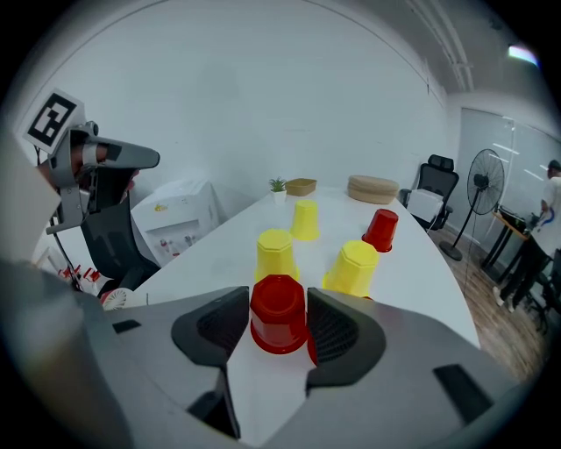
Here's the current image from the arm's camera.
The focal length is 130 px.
Can you tell me whether point (328, 153) or point (245, 260) is closer to the camera?
Answer: point (245, 260)
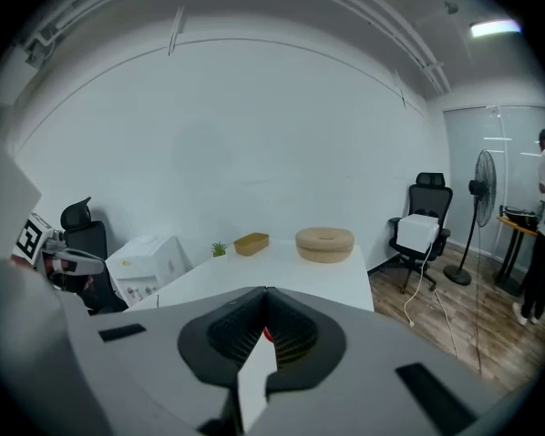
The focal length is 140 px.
Can you tell me whether point (221, 121) or point (331, 274) is closer to the camera?
Answer: point (331, 274)
